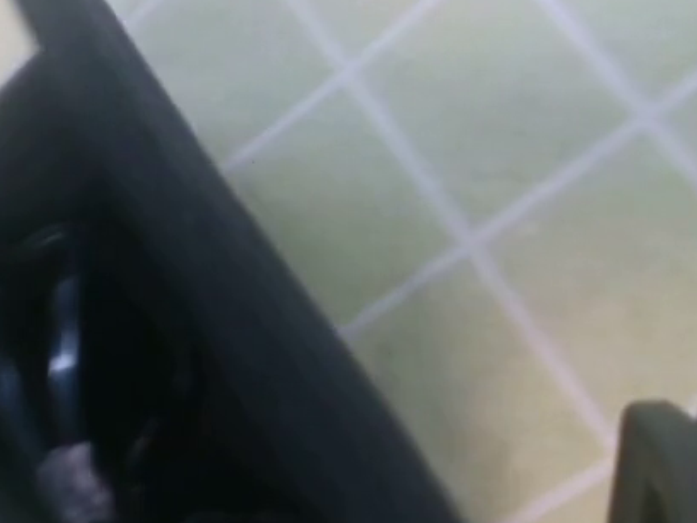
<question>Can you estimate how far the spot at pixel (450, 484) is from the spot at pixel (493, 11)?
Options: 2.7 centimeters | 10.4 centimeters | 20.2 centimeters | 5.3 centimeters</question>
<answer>10.4 centimeters</answer>
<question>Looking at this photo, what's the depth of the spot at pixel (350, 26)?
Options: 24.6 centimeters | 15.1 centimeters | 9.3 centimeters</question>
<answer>24.6 centimeters</answer>
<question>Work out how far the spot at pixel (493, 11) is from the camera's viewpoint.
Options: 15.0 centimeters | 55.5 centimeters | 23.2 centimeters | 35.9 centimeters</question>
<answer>23.2 centimeters</answer>
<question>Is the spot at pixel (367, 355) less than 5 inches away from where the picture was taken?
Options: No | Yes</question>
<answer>No</answer>
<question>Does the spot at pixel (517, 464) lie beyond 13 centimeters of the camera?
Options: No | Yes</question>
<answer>Yes</answer>
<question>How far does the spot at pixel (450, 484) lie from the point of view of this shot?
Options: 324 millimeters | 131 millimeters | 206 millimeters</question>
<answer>206 millimeters</answer>
